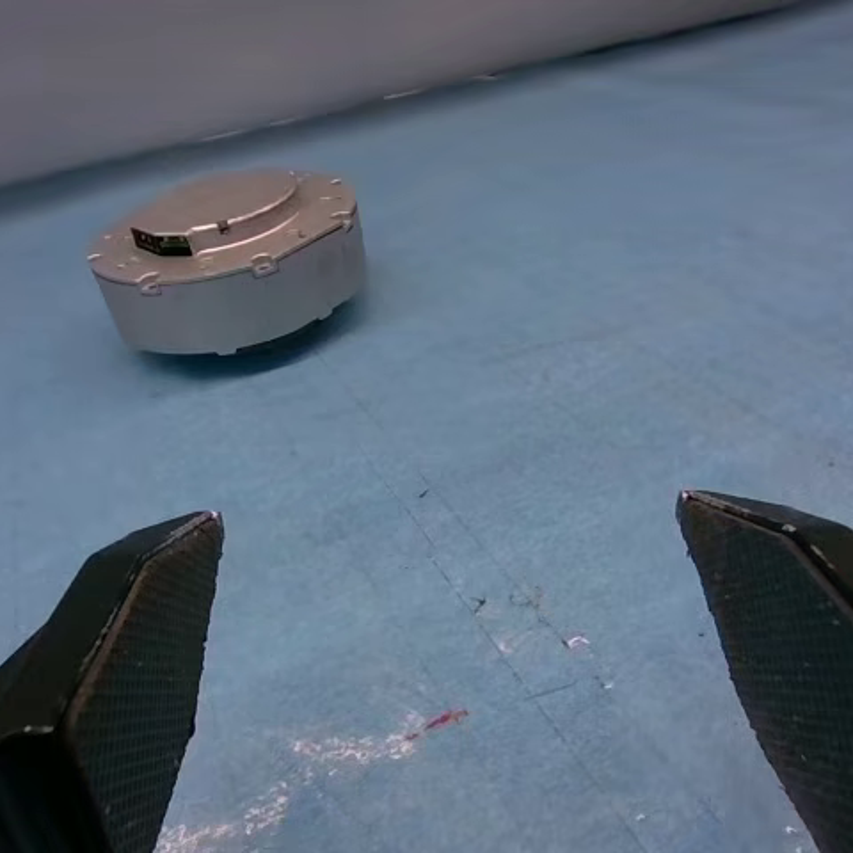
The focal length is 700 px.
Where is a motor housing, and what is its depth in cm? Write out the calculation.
Pixel: (228, 262)
Endpoints: (106, 302), (359, 217)
Apparent size = sqrt((359 - 106)**2 + (302 - 217)**2) = 267 px
Actual size ~ 9.7 cm
Distance = focal length * actual size / apparent size = 700 * 9.7 / 267 = 25.4 cm
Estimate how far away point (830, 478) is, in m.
0.182
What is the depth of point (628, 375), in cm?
23.0
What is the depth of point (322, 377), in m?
0.248
